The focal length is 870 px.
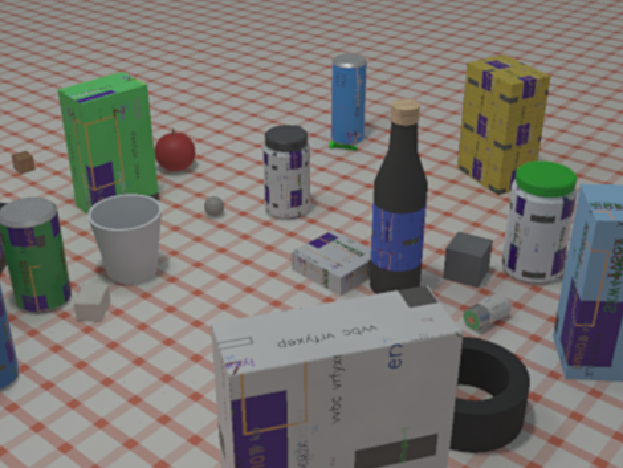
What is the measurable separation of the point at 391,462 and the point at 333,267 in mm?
403

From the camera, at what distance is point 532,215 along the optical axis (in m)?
1.001

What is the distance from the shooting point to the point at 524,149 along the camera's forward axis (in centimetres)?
121.8

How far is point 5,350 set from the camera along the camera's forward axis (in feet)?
2.832

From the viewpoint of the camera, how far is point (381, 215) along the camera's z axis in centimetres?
97.3

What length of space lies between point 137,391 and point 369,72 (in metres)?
0.948

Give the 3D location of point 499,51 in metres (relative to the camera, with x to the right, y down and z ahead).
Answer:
(0.371, -0.362, 1.749)

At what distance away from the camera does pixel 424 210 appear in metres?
0.977

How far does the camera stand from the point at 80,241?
1130mm

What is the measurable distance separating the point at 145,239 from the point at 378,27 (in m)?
1.037

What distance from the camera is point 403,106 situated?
922mm

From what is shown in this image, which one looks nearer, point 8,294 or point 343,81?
point 8,294

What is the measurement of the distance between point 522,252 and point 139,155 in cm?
51.5

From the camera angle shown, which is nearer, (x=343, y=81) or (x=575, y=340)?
(x=575, y=340)

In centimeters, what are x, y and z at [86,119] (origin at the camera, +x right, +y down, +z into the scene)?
(-28.5, -14.5, 109.4)

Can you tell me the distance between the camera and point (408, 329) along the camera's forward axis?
0.607m
